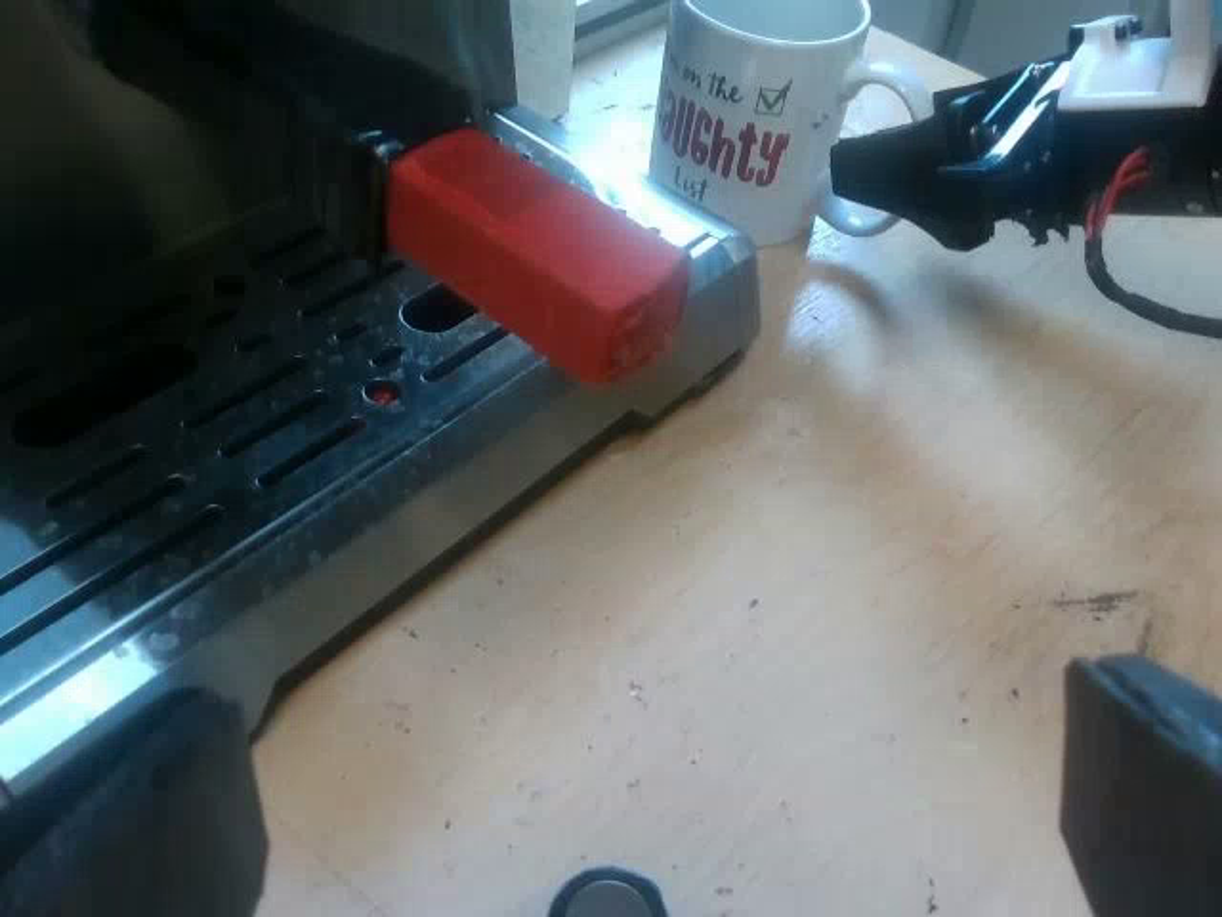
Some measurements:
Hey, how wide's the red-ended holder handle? 0.9 in
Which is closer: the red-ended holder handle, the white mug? The red-ended holder handle
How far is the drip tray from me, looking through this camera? 12.4 in
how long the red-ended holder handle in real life 2.0 in
